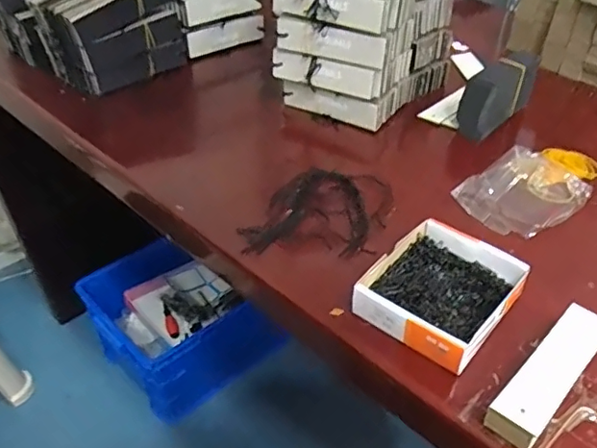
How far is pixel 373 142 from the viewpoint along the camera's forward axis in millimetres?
656

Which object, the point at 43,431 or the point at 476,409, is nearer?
the point at 476,409

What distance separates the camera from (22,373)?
1.210 meters

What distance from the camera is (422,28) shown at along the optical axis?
0.655 meters

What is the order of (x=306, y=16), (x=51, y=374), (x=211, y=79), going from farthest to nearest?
(x=51, y=374), (x=211, y=79), (x=306, y=16)

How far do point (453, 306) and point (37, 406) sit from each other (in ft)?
3.589

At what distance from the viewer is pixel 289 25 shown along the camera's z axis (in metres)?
0.608

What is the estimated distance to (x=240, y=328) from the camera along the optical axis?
3.711 feet

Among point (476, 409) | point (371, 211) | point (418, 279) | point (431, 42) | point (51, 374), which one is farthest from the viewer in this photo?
point (51, 374)

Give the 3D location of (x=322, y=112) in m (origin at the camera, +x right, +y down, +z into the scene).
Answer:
(0.031, -0.131, 0.653)

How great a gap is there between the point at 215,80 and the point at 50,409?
33.00 inches

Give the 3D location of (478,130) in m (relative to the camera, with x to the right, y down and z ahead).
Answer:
(0.210, -0.109, 0.622)

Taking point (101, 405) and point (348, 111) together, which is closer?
point (348, 111)

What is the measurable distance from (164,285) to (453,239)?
2.898ft

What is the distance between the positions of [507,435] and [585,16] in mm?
629

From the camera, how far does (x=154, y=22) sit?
69.8cm

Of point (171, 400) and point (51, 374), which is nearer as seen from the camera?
point (171, 400)

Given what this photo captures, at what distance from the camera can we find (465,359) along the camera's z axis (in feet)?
1.222

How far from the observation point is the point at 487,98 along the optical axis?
23.74 inches

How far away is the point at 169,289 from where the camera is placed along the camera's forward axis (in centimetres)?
122.5

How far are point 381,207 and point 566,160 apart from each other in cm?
23.3

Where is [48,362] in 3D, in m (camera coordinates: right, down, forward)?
(-0.565, 0.320, 1.288)

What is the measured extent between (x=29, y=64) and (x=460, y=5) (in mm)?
988
